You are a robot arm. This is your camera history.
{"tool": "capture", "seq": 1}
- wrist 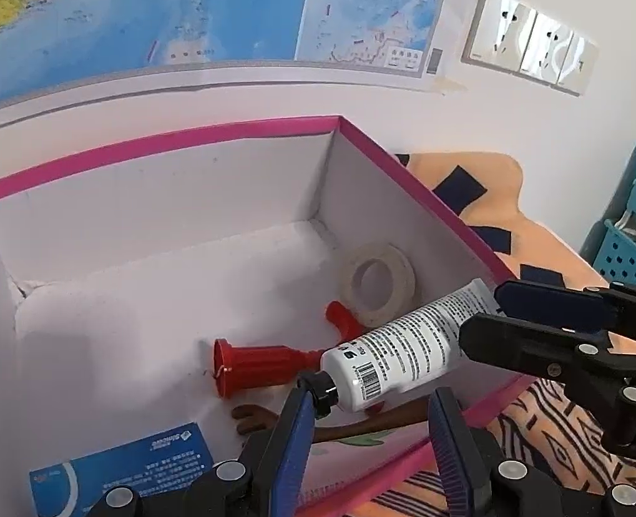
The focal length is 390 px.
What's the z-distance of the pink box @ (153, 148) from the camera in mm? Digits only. 241
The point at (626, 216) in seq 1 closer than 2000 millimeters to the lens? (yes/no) Yes
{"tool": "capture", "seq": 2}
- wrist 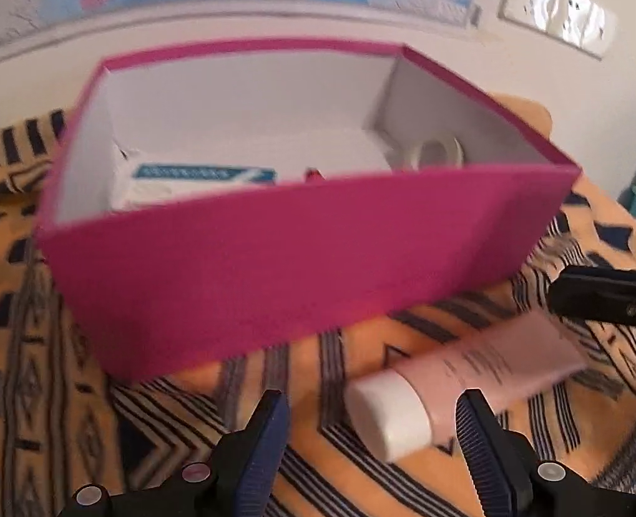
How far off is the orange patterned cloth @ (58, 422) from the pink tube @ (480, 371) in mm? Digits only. 223
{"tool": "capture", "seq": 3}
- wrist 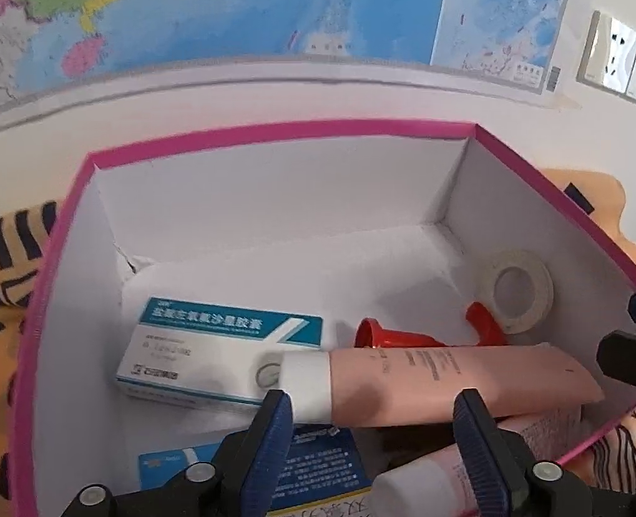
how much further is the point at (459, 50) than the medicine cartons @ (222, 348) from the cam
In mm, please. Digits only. 67
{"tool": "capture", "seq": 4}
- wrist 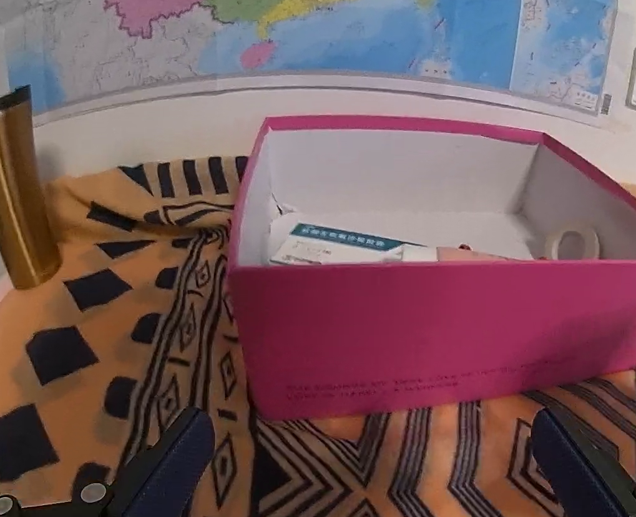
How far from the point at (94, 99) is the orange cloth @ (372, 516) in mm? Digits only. 484
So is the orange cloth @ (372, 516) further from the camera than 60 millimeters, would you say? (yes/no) Yes
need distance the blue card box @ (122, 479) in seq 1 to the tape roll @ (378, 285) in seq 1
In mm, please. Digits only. 206
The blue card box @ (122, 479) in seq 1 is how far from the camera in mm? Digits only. 149
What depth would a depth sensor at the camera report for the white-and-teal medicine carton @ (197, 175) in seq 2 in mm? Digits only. 282
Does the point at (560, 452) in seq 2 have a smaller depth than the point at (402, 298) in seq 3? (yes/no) Yes
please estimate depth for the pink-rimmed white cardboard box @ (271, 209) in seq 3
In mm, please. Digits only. 286
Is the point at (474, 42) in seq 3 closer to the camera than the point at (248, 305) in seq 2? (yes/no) No
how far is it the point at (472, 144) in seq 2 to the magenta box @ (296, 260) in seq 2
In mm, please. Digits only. 210
